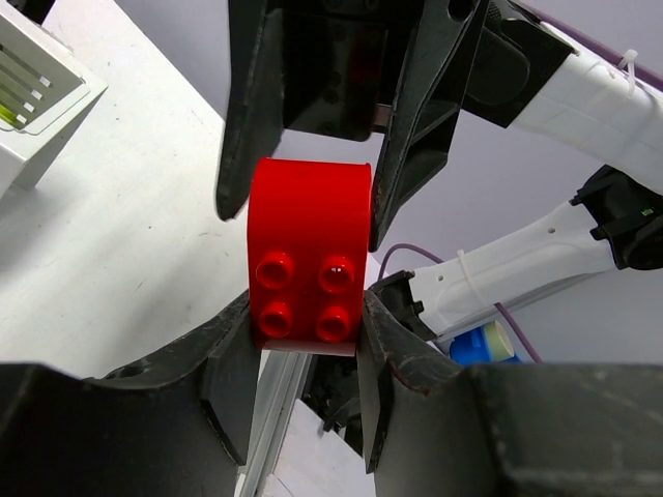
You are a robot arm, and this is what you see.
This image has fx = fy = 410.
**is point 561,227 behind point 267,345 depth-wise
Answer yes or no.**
Yes.

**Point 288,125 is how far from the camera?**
19.1 cm.

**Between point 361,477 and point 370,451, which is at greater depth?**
Point 361,477.

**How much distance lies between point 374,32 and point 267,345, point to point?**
12.6 cm.

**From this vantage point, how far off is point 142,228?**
41.1 cm.

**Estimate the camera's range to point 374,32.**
15.9 cm.

